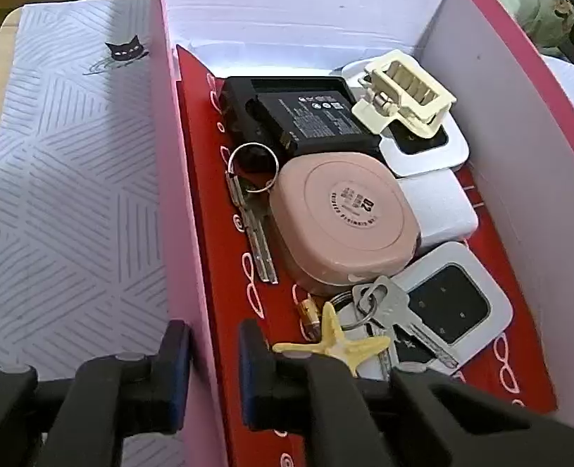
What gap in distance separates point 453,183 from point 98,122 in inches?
8.48

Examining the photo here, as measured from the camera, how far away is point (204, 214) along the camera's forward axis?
0.264m

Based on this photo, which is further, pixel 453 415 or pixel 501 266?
pixel 501 266

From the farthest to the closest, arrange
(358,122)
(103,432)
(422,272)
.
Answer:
(358,122) → (422,272) → (103,432)

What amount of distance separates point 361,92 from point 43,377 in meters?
0.250

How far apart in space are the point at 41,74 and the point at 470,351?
1.011ft

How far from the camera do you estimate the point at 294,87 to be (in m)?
0.309

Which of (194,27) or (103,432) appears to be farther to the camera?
(194,27)

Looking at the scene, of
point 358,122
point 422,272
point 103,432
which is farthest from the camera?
point 358,122

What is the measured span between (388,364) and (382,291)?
0.125 feet

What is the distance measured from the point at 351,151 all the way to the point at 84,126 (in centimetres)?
15.8

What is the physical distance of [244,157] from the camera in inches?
11.35

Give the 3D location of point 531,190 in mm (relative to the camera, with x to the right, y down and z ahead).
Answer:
(141, -23, 278)

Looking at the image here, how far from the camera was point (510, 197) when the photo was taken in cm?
29.6

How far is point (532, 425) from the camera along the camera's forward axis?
7.2 centimetres

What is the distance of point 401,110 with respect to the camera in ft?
0.972

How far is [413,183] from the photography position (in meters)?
0.299

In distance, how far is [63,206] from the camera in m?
0.263

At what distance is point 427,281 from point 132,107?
0.202 metres

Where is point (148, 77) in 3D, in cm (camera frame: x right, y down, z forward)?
(-8.8, -10.1, 32.4)

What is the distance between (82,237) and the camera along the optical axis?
0.257m

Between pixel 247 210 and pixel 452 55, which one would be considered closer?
pixel 247 210

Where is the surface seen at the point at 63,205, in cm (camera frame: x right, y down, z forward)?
(-11.9, -1.5, 26.4)
